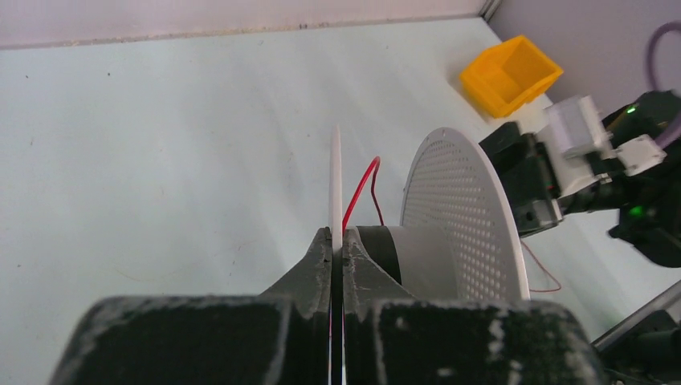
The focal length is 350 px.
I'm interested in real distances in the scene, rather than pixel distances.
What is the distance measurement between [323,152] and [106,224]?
305 millimetres

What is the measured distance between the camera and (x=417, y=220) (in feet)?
0.686

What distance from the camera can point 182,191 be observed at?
0.459 m

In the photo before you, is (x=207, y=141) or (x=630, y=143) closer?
(x=630, y=143)

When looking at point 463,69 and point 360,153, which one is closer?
point 360,153

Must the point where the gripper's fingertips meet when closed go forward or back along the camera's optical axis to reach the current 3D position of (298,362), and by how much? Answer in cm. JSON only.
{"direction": "back", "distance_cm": 10.7}

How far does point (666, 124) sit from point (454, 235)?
8.85 inches

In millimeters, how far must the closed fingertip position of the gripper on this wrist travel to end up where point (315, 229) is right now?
335

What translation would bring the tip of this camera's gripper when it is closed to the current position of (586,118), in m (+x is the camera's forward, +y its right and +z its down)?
(0.084, 0.168, -0.070)

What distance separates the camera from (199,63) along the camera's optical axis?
572 millimetres

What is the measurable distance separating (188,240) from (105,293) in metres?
0.101

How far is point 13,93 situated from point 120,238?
0.268 m

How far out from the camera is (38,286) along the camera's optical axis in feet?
1.202

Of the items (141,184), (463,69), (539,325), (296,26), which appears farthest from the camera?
(463,69)

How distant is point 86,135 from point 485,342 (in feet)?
1.862

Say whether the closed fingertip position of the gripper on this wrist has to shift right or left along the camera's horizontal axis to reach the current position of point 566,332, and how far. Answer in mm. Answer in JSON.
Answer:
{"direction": "right", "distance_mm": 23}

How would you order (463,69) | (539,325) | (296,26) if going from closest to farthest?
(539,325), (296,26), (463,69)

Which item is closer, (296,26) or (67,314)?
(67,314)

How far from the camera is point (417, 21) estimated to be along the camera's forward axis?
2.676 feet

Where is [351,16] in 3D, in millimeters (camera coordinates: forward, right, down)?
(733, 17, -377)

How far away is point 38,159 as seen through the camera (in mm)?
431

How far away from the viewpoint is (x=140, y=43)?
0.562 metres

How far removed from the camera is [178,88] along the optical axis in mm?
538

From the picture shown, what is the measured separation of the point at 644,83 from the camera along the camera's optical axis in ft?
2.177

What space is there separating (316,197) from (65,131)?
0.347 metres

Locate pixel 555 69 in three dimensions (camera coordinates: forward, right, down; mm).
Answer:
(695, 431, -251)

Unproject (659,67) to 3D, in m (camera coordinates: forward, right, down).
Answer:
(0.639, 0.591, -0.234)
